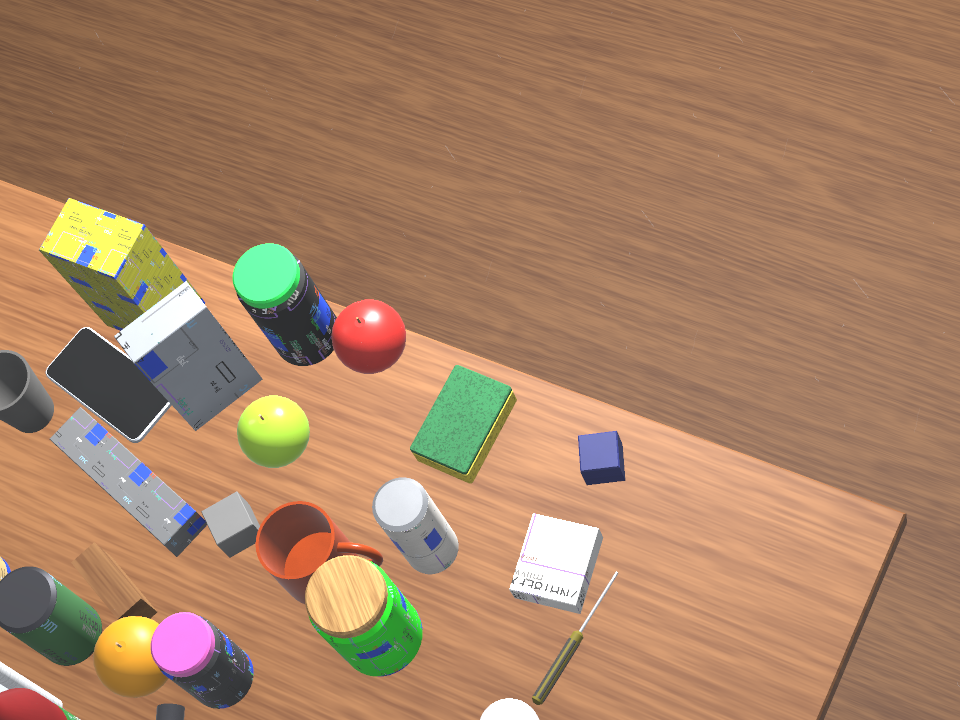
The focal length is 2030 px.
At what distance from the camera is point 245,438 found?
2012mm

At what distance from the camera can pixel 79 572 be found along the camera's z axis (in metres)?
2.005

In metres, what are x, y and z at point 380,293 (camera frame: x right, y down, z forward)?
(-0.155, -0.104, 3.164)

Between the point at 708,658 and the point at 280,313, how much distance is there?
1.731 feet

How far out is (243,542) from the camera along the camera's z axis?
6.604 feet

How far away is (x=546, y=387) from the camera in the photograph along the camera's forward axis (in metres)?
2.028

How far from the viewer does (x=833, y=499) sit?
1.917m

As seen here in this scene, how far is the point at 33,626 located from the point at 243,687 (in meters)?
0.206

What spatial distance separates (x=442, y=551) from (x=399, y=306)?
124.4 cm

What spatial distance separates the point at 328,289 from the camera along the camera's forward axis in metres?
3.187

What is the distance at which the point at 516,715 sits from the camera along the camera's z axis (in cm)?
184.2

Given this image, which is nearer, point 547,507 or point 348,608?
point 348,608

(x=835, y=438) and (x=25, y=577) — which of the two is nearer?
(x=25, y=577)

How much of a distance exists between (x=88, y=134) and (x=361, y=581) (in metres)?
1.763

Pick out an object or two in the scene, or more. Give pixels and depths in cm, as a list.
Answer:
- block (112, 584): 199.2 cm
- cube (232, 524): 199.6 cm

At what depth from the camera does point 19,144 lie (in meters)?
3.431

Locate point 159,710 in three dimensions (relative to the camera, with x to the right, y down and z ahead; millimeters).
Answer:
(-308, 337, 1951)

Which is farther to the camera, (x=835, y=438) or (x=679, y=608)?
(x=835, y=438)
